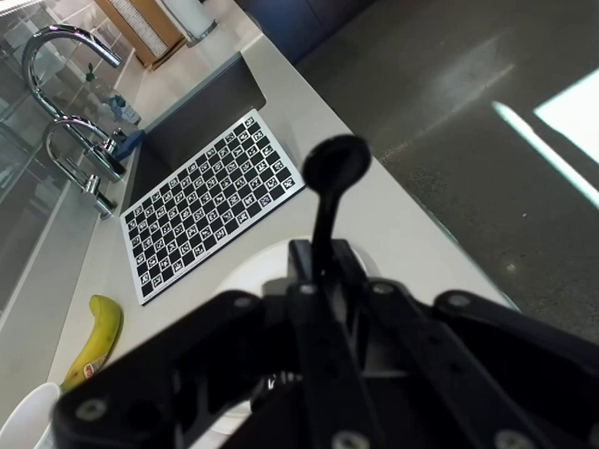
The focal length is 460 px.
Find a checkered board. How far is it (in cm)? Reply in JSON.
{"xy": [214, 202], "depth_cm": 69.8}
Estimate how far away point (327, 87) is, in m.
3.11
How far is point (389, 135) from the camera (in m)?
2.29
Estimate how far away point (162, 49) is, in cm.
226.3
